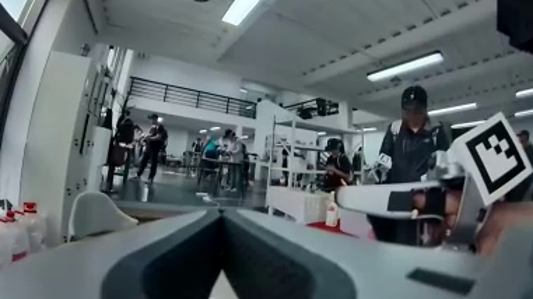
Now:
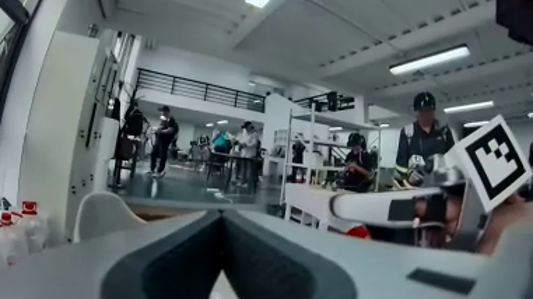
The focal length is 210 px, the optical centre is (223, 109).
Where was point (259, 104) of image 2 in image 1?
[251, 110]
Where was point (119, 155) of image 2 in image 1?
[112, 162]
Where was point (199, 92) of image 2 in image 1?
[191, 100]
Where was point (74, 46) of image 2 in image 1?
[68, 64]
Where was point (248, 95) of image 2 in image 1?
[239, 102]
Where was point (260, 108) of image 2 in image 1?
[252, 114]
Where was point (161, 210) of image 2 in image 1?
[152, 213]
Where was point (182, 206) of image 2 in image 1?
[173, 209]
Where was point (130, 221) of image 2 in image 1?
[121, 221]
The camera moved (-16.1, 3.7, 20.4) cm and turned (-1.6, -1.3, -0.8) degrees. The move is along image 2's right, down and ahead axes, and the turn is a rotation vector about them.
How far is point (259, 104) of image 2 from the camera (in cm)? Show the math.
Same point in image 1: (251, 110)
Lens distortion: small
Without the rotation = (251, 110) rotated by (1.6, 1.3, 0.8) degrees = (256, 105)
Disparity in x = 256 − 259 = -3 px, too small to triangulate
Estimated depth ≈ 519.8 cm
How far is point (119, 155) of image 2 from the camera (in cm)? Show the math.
Same point in image 1: (112, 162)
Lens distortion: too large to triangulate
Estimated depth ≈ 288.9 cm
